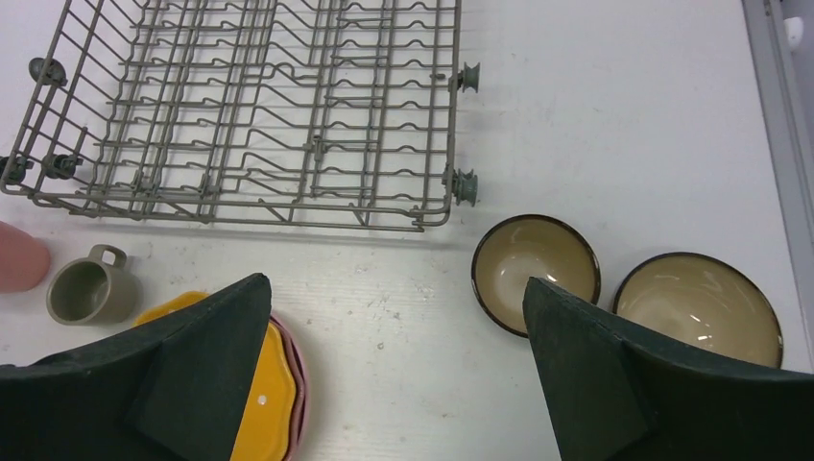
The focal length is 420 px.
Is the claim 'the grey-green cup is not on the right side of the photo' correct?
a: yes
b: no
a
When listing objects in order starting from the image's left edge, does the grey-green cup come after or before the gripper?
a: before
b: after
a
